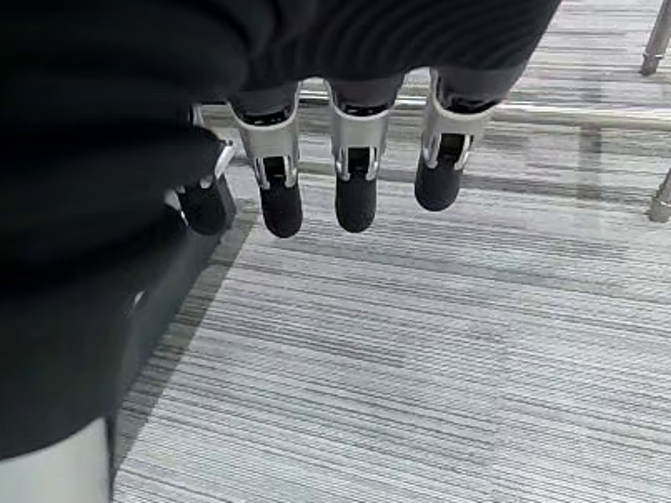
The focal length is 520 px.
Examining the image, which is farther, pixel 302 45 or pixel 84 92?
pixel 302 45

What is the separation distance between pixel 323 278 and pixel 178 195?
69.0cm

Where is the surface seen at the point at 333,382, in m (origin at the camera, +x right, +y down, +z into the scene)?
(-0.003, 0.173, 0.675)

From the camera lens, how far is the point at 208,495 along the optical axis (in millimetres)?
583

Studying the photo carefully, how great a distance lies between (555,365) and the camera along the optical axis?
0.675 meters

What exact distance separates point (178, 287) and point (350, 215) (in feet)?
2.137

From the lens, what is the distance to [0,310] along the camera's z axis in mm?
47

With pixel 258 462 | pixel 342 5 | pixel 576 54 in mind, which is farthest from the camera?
pixel 576 54

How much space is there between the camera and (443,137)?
14.0 centimetres

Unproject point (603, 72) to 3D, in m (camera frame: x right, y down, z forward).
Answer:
(0.533, -0.354, 1.109)

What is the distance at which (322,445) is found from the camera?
0.616 metres

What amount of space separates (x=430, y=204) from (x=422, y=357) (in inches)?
21.98

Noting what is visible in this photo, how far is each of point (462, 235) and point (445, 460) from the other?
1.202 ft

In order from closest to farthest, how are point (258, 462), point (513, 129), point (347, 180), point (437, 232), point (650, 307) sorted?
1. point (347, 180)
2. point (258, 462)
3. point (650, 307)
4. point (437, 232)
5. point (513, 129)

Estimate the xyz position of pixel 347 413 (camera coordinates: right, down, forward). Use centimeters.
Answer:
(1.4, 20.5, 64.3)

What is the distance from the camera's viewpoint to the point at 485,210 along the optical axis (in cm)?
87.2

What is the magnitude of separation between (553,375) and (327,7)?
68.1 centimetres

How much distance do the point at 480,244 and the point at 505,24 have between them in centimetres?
77.2

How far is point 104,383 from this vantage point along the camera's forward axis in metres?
0.061

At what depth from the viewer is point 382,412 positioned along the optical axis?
64.3 cm

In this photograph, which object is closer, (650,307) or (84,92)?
(84,92)

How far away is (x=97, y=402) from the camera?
0.061m

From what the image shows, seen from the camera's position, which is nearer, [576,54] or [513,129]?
[513,129]
